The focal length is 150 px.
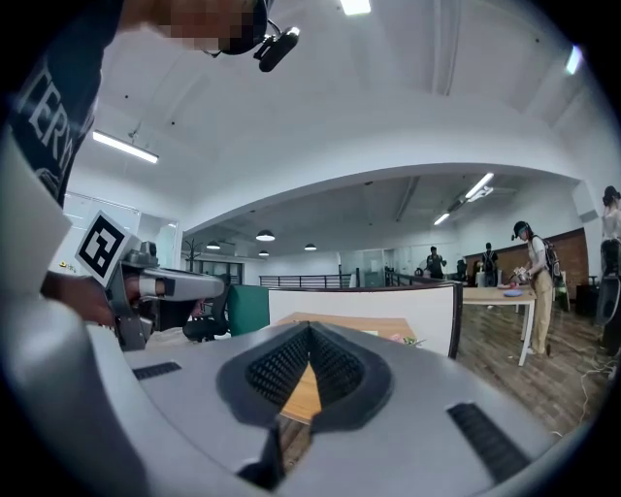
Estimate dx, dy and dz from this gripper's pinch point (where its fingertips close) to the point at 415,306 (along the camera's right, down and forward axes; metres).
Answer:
(0.844, 0.405, 0.907)

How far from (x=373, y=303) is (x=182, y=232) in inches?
157.28

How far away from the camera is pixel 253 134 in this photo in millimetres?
1992

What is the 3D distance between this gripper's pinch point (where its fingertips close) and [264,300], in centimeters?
165.6

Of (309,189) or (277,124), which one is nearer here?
(309,189)

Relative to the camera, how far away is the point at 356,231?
615.9 cm

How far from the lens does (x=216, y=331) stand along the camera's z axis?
1.549 meters

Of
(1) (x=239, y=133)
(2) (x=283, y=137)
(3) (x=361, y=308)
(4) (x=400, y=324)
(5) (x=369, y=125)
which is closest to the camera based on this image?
(4) (x=400, y=324)

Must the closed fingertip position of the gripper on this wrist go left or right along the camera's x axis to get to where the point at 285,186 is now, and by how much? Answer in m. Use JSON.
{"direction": "left", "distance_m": 0.340}

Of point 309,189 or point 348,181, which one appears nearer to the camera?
point 348,181

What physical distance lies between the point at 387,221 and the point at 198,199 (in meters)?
6.482

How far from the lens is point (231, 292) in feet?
5.807

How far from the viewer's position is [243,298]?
1.691m

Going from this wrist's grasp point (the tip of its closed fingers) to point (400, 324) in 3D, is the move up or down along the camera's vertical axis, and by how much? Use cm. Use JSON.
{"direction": "down", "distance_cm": 49.2}

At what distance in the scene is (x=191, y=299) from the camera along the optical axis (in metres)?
0.138

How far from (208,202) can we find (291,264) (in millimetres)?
4984

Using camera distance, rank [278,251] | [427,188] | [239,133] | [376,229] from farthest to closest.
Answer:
[278,251] → [376,229] → [427,188] → [239,133]

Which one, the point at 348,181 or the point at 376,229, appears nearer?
the point at 348,181

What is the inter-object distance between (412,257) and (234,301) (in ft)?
20.582

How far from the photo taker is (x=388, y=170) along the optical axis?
1273 millimetres

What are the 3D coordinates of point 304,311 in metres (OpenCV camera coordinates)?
(-0.097, 0.605, 1.392)

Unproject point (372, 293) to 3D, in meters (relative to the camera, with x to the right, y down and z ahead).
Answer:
(0.498, 0.368, 1.172)

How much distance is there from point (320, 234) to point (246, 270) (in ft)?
13.208

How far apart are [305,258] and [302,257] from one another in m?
0.156

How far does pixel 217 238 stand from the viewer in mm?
5259

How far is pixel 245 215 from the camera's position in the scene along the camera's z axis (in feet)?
16.593

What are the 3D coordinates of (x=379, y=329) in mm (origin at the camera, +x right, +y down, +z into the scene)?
(456, 546, 886)
